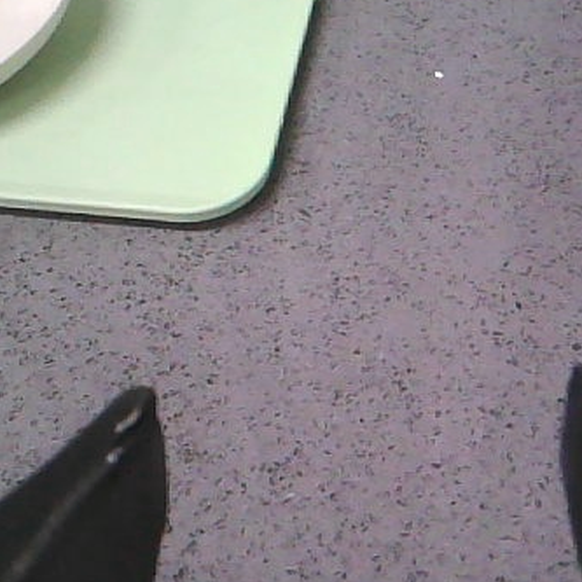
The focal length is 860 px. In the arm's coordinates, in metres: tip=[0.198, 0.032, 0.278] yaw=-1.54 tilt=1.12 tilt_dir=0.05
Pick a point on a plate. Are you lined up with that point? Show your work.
Plate: pixel (13, 16)
Where the gripper would land if it went straight down: below the picture
Error right in the picture ~ -0.195 m
Error up in the picture ~ 0.335 m
Picture right, in the arm's axes = (cos(yaw), sin(yaw)) = (cos(-1.54), sin(-1.54)) = (0.031, -1.000)
Picture up, in the arm's axes = (-sin(yaw), cos(yaw)) = (1.000, 0.031)
Move = error right * picture right + error up * picture up = -0.195 * (0.031, -1.000) + 0.335 * (1.000, 0.031) = (0.329, 0.205) m
New position = tip + move = (0.198, 0.032) + (0.329, 0.205) = (0.527, 0.237) m
Length of the move = sqrt(0.329**2 + 0.205**2) = 0.388 m
Lined up (within 0.02 m)? 0.388 >= 0.02, so no
